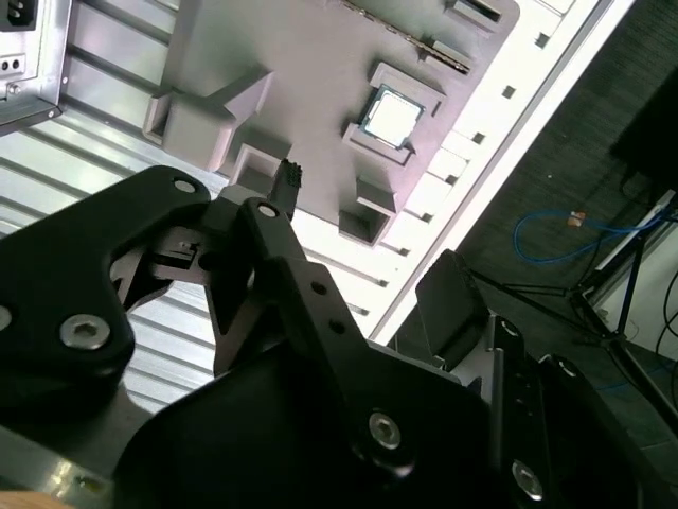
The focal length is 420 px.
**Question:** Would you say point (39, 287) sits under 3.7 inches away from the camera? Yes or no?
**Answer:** Yes

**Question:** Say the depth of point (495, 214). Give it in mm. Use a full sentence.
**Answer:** Point (495, 214) has a depth from the camera of 1300 millimetres.

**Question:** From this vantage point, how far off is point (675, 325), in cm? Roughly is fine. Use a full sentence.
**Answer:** Point (675, 325) sits 131 centimetres from the camera.

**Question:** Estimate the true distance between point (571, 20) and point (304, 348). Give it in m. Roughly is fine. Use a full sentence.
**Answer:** In the real scene, point (571, 20) and point (304, 348) are separated by 0.33 metres, point to point.

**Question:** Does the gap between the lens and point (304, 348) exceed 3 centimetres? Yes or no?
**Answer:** Yes

